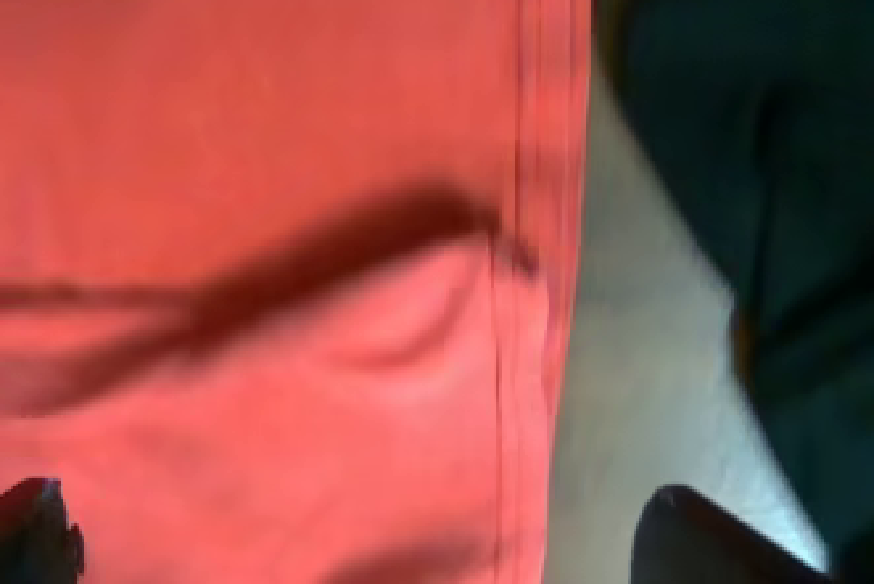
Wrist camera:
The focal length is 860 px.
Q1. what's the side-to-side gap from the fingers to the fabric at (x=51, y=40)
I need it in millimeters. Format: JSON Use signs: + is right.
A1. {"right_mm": -97}

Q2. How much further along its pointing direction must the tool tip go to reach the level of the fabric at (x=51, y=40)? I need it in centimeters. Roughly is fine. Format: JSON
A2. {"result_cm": 20}

